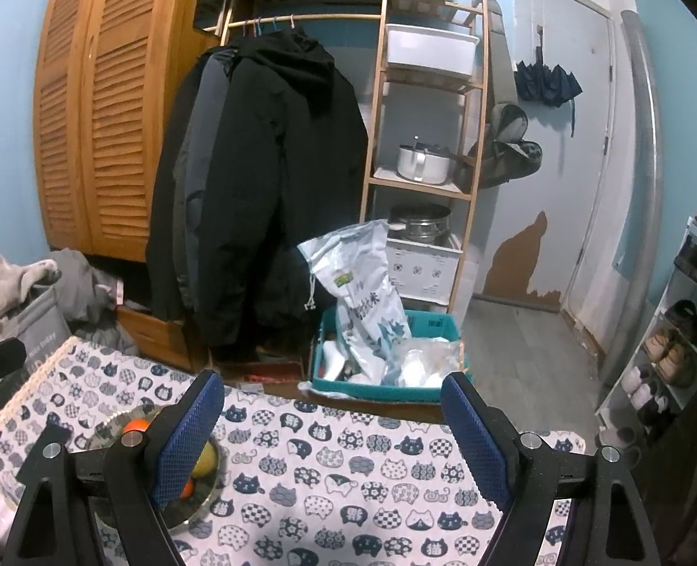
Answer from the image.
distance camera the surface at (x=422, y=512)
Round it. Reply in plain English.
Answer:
The scene depth at the surface at (x=422, y=512) is 37 cm.
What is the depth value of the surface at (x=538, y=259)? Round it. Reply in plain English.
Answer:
The photo places the surface at (x=538, y=259) at a depth of 158 cm.
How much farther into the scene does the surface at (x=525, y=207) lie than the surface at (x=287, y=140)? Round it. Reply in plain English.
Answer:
The additional distance from the camera to the surface at (x=525, y=207), beyond the surface at (x=287, y=140), is 84 cm.
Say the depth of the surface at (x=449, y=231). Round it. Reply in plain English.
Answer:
The photo places the surface at (x=449, y=231) at a depth of 92 cm.
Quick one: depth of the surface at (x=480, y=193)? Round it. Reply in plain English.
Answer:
In this image, the depth of the surface at (x=480, y=193) is roughly 104 cm.
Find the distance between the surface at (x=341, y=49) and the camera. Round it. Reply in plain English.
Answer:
The distance between the lens and the surface at (x=341, y=49) is 88 cm.
